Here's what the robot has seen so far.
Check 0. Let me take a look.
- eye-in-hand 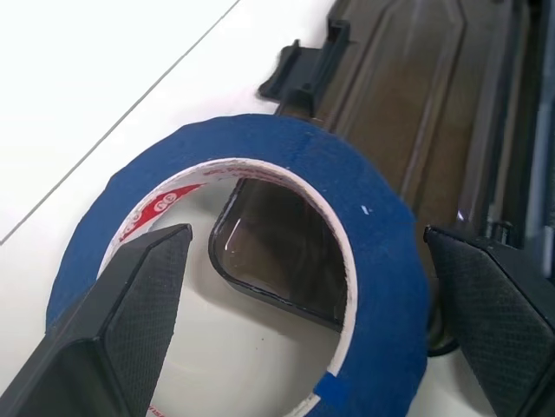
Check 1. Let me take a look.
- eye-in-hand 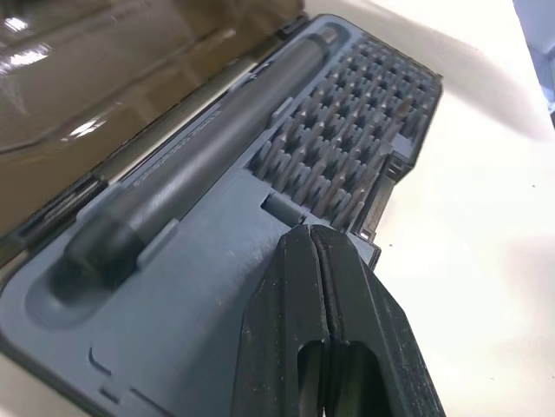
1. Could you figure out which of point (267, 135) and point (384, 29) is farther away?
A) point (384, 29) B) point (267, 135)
A
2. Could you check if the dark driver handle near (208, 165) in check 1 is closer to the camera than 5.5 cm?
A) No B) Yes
A
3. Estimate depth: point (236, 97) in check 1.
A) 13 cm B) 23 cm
A
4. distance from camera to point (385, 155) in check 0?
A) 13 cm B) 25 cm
A
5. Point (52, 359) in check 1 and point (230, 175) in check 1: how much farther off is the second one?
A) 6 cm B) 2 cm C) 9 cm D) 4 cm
D
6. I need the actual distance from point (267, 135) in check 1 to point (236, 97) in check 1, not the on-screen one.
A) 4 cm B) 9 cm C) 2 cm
C
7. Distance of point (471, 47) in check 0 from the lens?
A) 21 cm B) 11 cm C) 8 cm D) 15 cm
D
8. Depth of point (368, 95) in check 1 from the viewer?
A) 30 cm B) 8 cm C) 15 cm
C
